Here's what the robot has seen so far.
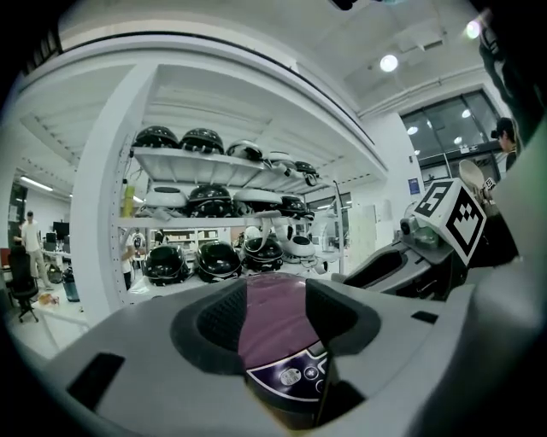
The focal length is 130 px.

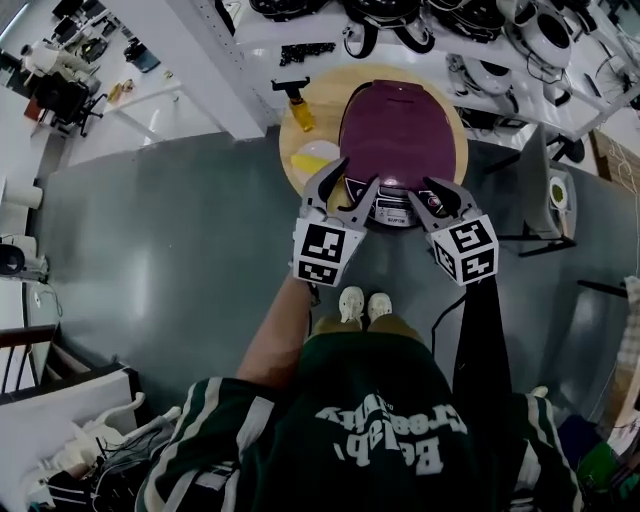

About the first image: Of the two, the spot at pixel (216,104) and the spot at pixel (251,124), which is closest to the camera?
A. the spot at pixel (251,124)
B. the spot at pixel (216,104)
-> B. the spot at pixel (216,104)
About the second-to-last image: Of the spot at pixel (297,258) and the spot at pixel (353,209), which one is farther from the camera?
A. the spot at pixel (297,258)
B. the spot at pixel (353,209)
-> B. the spot at pixel (353,209)
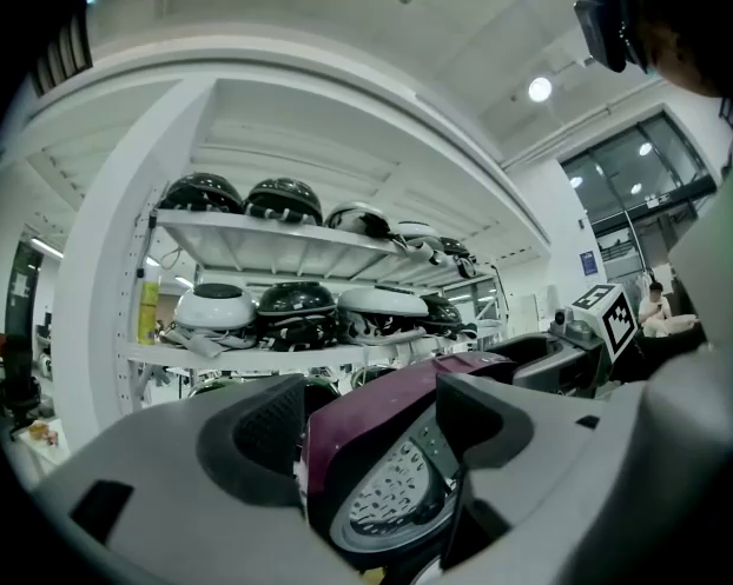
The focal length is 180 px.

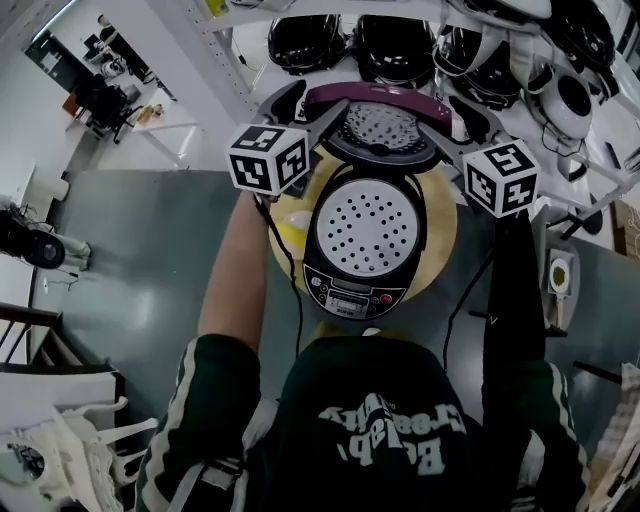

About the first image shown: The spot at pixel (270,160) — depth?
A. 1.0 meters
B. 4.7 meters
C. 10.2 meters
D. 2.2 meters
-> A. 1.0 meters
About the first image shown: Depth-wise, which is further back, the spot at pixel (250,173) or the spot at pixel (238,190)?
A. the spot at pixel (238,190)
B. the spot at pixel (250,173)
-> A. the spot at pixel (238,190)
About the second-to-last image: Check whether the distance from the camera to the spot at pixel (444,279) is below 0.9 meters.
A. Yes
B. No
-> B. No
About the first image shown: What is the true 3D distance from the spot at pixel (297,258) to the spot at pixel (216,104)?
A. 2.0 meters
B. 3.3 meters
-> A. 2.0 meters
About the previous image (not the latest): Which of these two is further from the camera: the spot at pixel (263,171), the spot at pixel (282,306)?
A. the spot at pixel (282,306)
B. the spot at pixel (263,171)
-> B. the spot at pixel (263,171)
